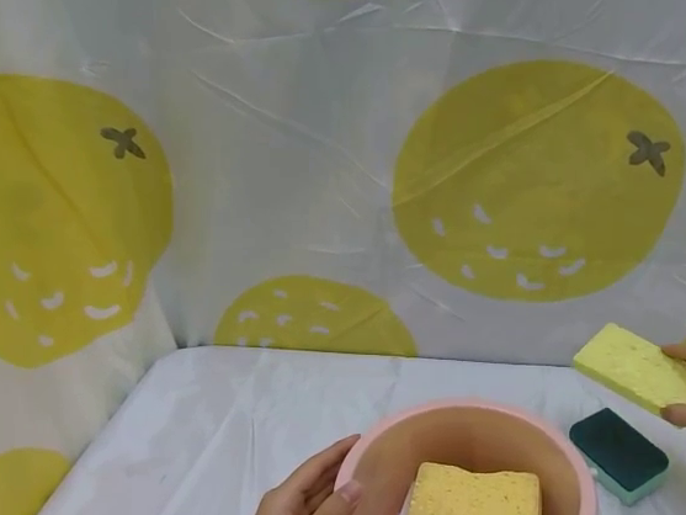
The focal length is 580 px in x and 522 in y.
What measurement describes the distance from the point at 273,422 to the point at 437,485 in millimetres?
289

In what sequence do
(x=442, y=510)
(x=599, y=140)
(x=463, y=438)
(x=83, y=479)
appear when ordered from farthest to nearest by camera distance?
(x=83, y=479) → (x=599, y=140) → (x=463, y=438) → (x=442, y=510)

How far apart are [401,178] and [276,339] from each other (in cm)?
32.7

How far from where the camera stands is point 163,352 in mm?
839

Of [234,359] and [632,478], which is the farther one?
[234,359]

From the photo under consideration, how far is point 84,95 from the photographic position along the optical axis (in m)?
0.662

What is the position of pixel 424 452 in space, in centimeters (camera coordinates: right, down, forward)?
(7.3, 19.5, 50.8)

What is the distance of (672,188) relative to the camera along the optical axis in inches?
23.28

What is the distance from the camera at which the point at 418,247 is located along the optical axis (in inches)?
27.50

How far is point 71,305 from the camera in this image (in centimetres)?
69.7

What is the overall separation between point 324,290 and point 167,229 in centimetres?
21.1

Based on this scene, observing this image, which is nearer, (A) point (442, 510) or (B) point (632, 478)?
(A) point (442, 510)

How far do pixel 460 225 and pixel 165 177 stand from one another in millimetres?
363

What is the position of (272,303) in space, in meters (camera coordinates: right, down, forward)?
(-0.090, 0.069, 0.796)

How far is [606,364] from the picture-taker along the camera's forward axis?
20.32 inches

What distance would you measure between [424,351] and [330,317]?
138 mm

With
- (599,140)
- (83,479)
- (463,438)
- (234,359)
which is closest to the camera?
(463,438)

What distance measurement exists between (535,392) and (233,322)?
42.2 centimetres

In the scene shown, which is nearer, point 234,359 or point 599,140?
point 599,140

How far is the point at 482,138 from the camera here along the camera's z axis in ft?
2.009

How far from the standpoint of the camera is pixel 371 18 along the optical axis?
1.927ft

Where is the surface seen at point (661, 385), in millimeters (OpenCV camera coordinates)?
(293, 133, 488)

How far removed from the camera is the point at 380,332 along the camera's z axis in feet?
2.558
